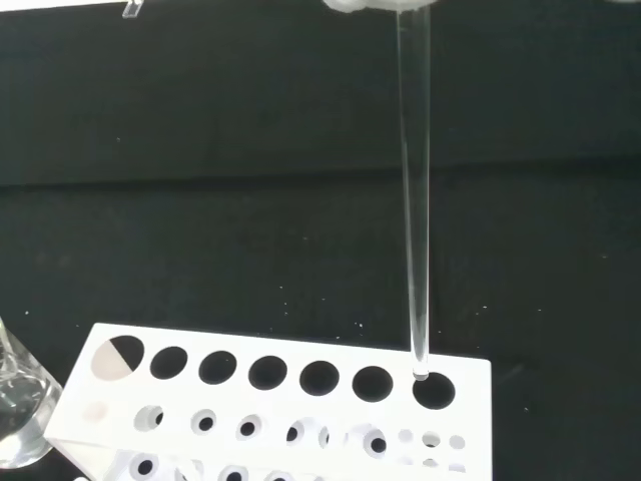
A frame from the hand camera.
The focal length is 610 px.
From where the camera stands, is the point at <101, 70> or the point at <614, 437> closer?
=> point at <614, 437>
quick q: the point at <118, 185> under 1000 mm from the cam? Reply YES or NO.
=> YES
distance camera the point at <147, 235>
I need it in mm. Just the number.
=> 528
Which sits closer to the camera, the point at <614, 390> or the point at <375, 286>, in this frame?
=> point at <614, 390>
